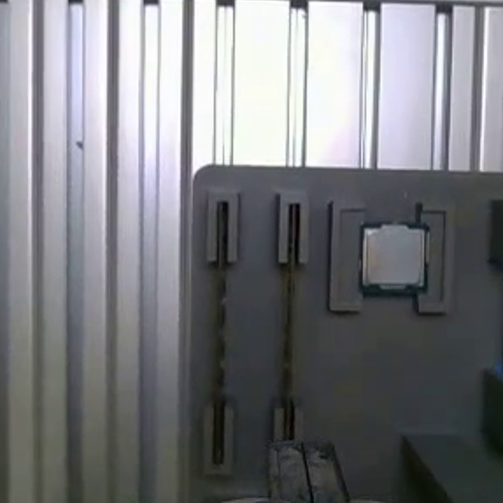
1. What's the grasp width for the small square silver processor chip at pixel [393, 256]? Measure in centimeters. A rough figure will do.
3 cm
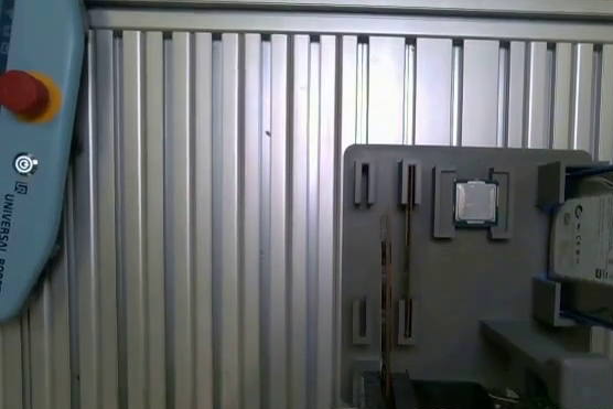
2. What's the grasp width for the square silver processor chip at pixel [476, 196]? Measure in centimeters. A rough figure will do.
3 cm
